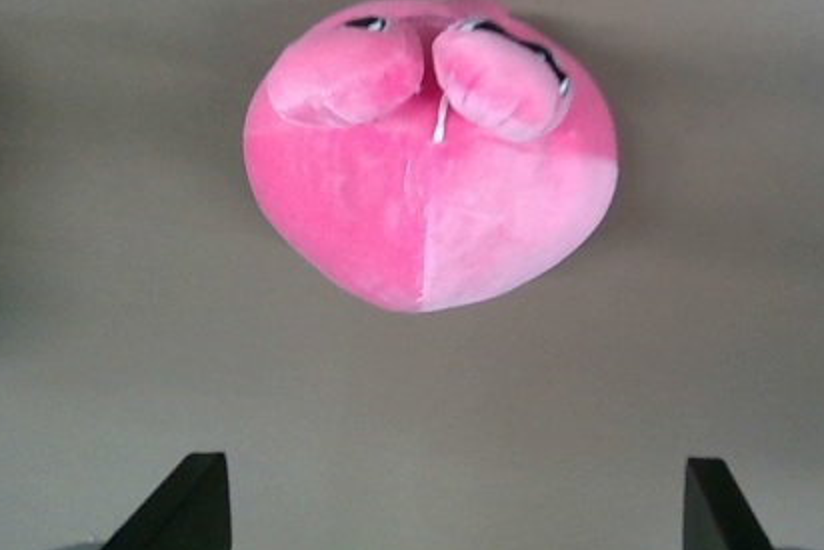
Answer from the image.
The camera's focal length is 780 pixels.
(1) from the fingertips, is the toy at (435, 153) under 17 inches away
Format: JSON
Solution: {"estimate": true}
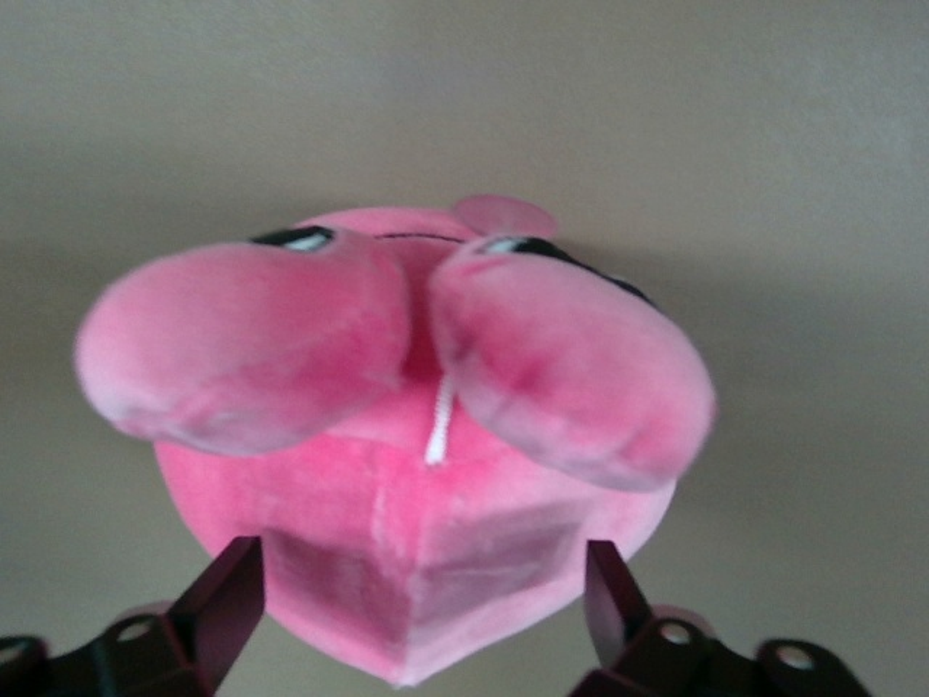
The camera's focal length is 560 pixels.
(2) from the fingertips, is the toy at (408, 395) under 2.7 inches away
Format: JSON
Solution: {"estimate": true}
